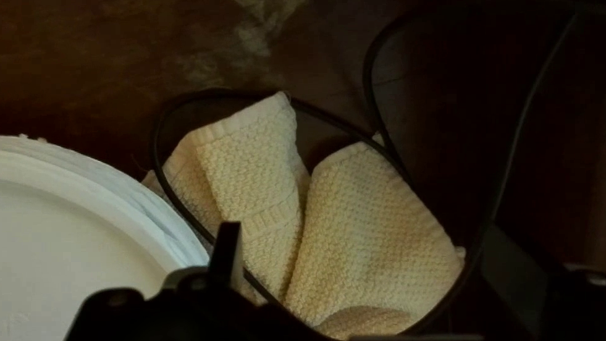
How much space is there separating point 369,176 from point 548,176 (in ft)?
0.339

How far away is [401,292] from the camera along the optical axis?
0.914 ft

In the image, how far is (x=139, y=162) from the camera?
27.8 centimetres

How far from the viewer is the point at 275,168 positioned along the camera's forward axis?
0.862 feet

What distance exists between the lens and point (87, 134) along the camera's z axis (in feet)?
0.866

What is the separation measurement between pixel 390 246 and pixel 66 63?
21.7 centimetres

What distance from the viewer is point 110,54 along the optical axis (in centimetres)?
24.7

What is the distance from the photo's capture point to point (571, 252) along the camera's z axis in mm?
230

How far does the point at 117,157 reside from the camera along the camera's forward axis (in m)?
0.273

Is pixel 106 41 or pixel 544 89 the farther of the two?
pixel 106 41

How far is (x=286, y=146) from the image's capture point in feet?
0.882

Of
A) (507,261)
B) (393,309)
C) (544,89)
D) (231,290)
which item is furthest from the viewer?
(393,309)

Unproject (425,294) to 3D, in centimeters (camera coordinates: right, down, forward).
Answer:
(7.5, 7.6, 27.8)

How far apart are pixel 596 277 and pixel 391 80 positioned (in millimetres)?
189

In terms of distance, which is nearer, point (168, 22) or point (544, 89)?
point (544, 89)

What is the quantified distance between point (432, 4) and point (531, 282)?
7.44 inches

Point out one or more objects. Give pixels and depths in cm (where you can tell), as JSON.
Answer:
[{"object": "towel", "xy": [370, 227], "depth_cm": 28.9}, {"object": "thin black cable", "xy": [370, 67]}]

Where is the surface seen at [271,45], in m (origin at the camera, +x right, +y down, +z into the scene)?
(-0.018, -0.072, 0.263)
